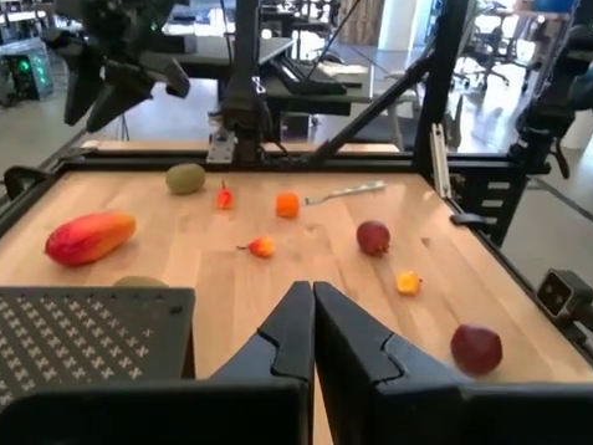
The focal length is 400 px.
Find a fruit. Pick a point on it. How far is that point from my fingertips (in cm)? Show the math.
Where the fingertips would meet: pixel (309, 295), depth ≈ 11.0 cm
Fruit: pixel (87, 238), depth ≈ 52.3 cm
Forward = object depth - fingertip depth = 52.3 - 11.0 = 41.3 cm
Right of the fingertips ≈ -25.0 cm
Down from the fingertips ≈ -0.3 cm
Total distance = sqrt(forward^2 + right^2 + down^2) = sqrt(41.3^2 + (-25.0)^2 + (-0.3)^2) = 48.3 cm
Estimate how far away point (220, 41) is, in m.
1.372
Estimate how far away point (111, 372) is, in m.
0.228
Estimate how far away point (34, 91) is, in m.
4.529
